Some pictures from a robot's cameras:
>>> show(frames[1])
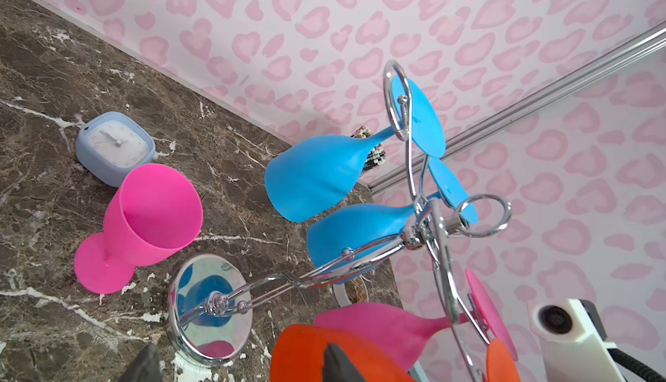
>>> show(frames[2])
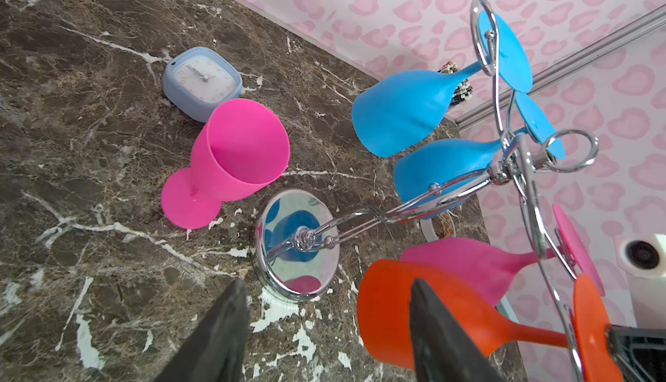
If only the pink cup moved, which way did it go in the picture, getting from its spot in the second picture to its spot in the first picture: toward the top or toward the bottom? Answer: toward the bottom
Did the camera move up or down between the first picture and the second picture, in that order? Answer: down
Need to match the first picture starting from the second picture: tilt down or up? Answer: up
